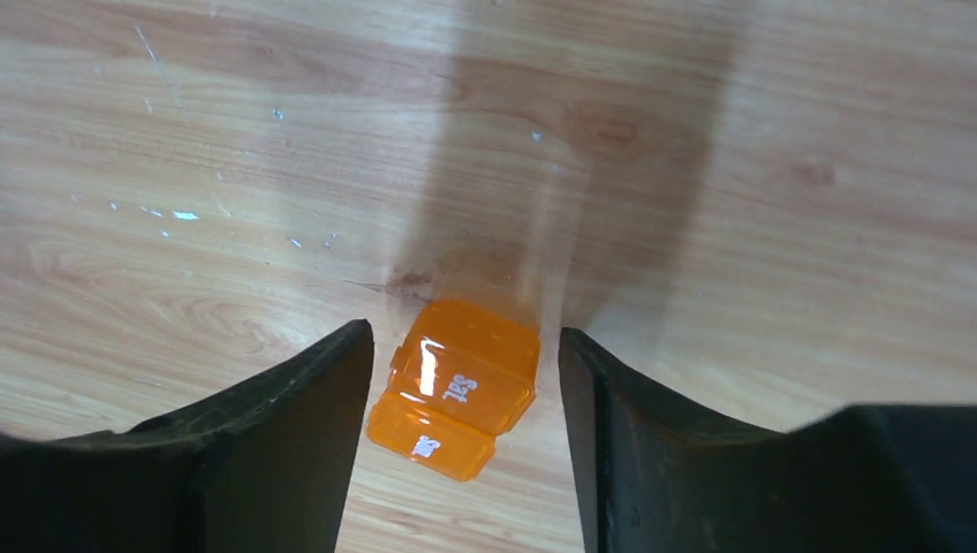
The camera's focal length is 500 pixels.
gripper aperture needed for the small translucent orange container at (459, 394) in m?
0.040 m
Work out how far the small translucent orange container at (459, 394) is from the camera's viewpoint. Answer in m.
0.140 m
